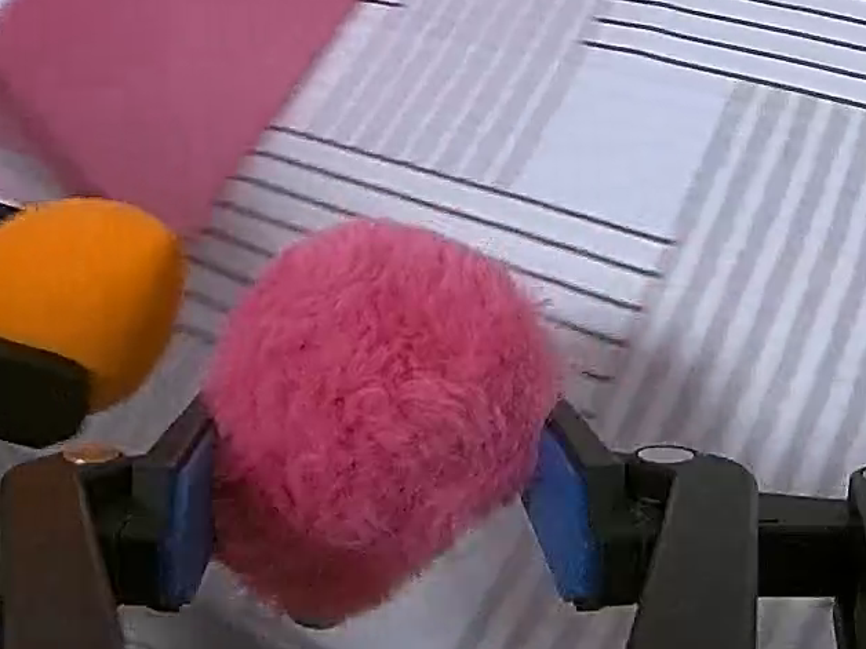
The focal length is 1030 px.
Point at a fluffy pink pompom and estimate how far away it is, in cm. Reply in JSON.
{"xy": [385, 375], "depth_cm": 12.3}
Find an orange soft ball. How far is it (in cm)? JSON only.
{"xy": [79, 276], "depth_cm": 16.9}
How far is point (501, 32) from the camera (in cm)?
33.6
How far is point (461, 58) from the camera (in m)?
0.336
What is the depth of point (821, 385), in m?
0.229
